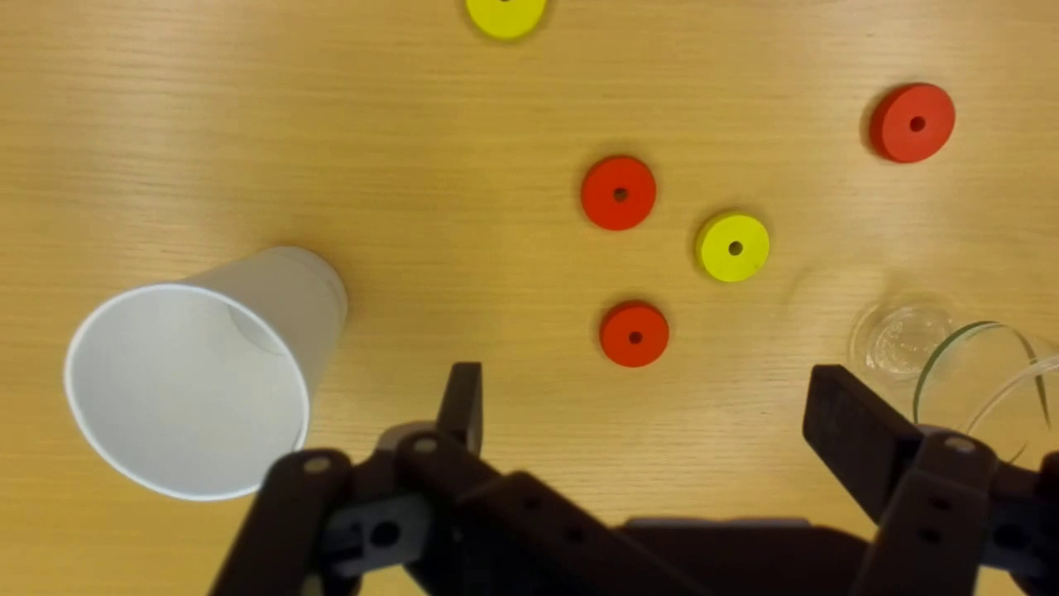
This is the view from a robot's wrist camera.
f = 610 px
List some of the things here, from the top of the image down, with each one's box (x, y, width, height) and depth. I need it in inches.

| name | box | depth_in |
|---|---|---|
| red disc | [870, 84, 86, 79] | 11.6 |
| red disc | [581, 156, 76, 75] | 12.2 |
| yellow disc | [697, 214, 73, 68] | 12.4 |
| white plastic cup | [65, 247, 282, 254] | 10.5 |
| red disc | [600, 301, 69, 67] | 13.1 |

